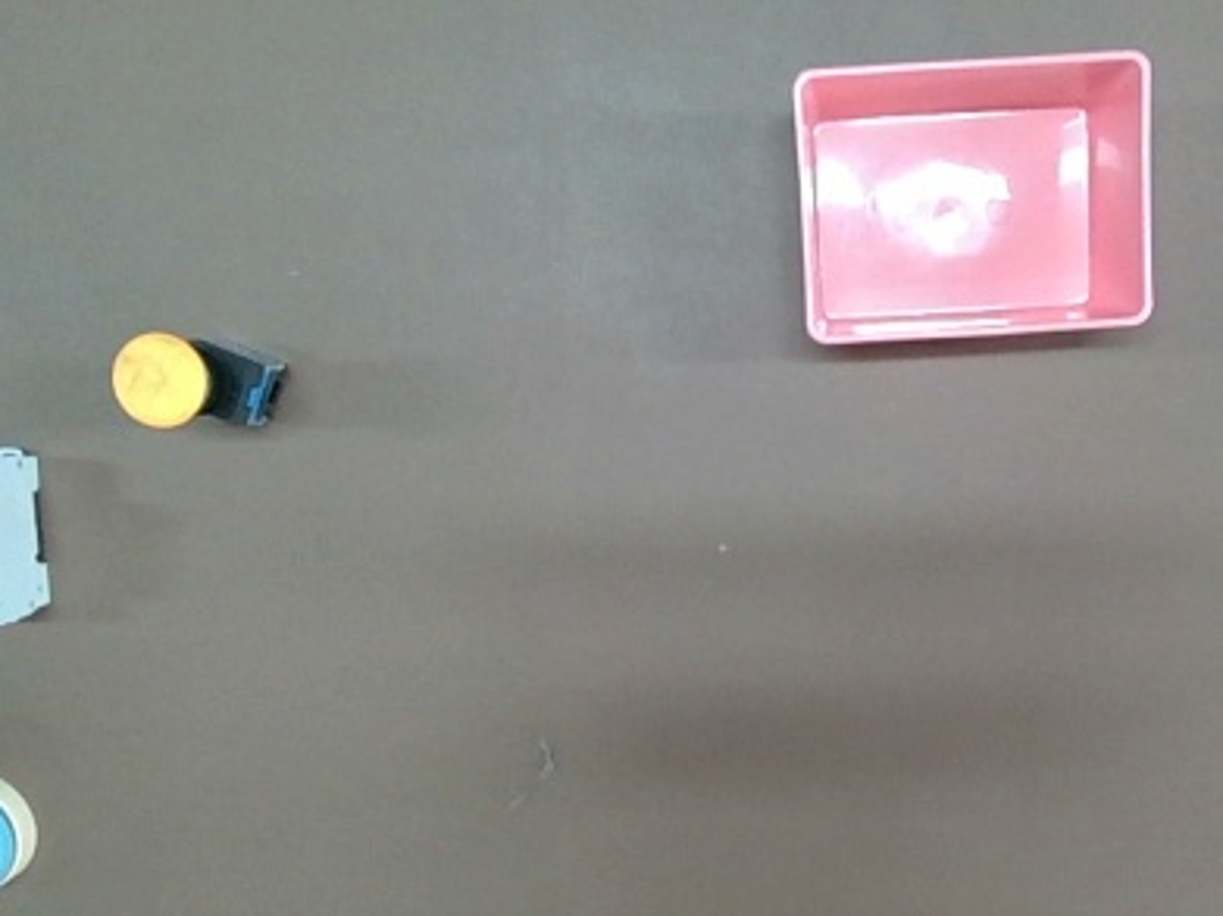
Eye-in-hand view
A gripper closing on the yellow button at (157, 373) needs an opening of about 38mm.
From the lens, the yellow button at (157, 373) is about 495mm away.
